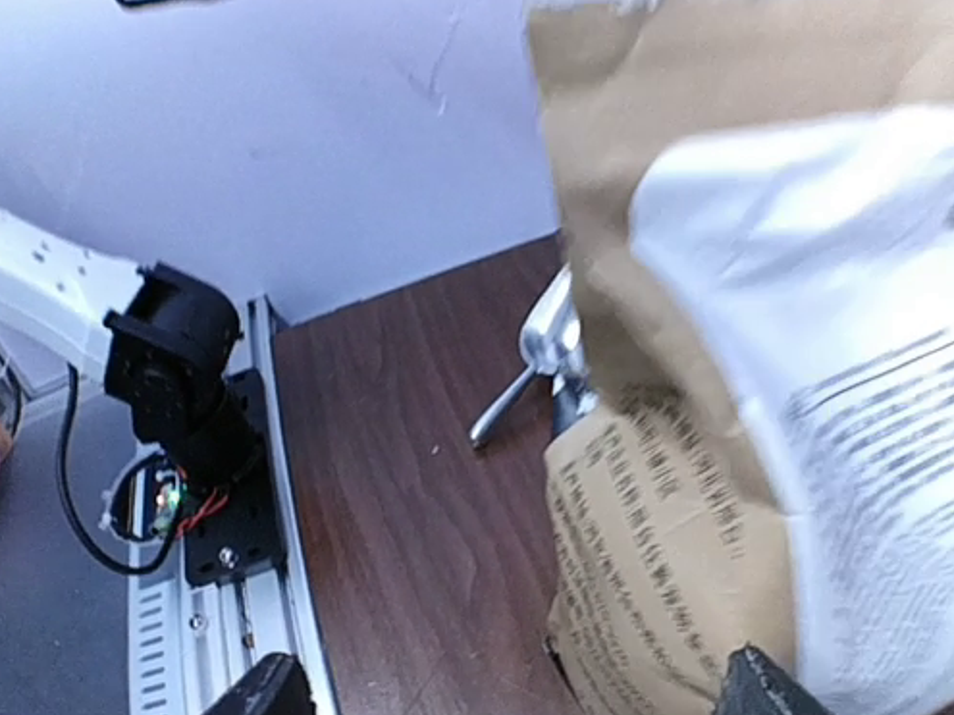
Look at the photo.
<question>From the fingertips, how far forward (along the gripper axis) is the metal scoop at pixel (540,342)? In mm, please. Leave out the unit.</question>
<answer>339</answer>
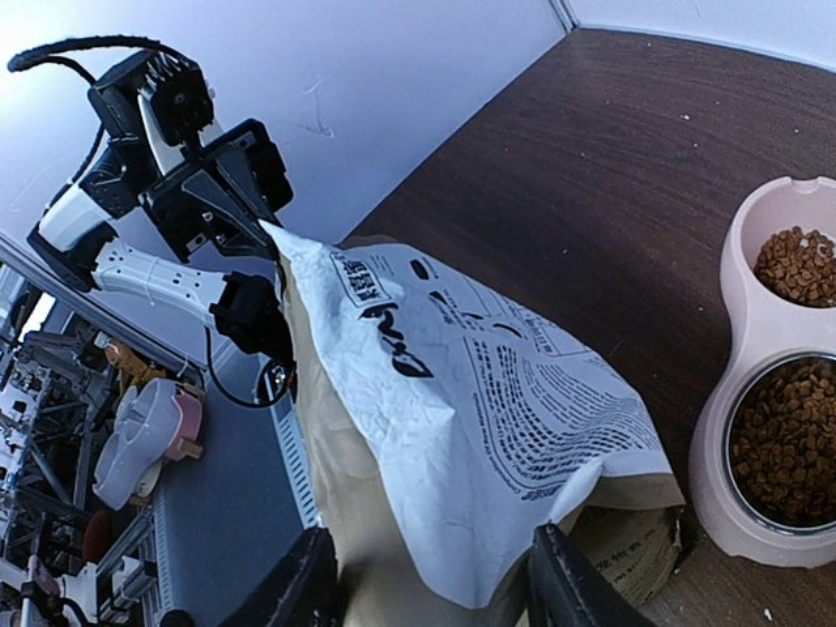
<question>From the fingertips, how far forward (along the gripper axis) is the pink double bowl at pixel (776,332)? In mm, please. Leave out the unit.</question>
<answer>146</answer>
